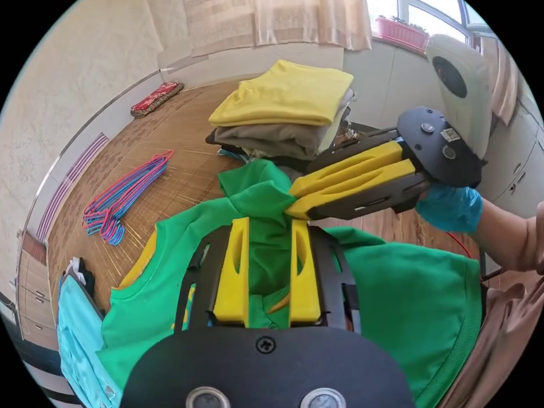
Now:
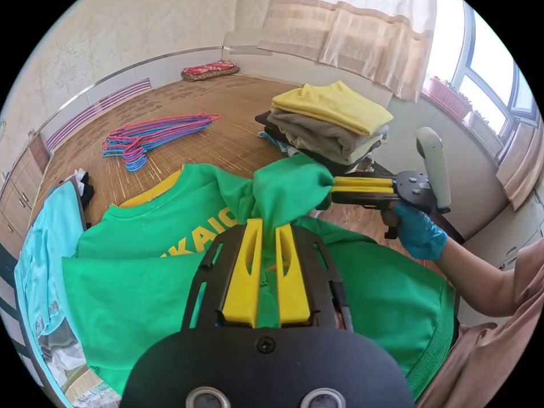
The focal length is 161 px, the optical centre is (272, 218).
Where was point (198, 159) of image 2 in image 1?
[168, 209]
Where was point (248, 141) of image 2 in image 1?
[210, 166]
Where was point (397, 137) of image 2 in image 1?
[365, 90]
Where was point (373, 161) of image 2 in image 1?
[349, 123]
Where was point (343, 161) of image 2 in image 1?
[311, 157]
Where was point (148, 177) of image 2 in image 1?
[132, 247]
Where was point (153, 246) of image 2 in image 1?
[163, 318]
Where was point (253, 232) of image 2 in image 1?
moved
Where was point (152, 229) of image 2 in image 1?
[154, 302]
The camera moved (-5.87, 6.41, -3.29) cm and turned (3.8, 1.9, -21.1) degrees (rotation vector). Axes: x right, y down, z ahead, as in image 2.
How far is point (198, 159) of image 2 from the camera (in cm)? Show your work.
In image 1: (168, 209)
Lens distortion: too large to triangulate
Estimated depth ≈ 40.4 cm
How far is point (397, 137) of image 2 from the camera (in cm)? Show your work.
In image 1: (365, 90)
Lens distortion: too large to triangulate
Estimated depth ≈ 102.7 cm
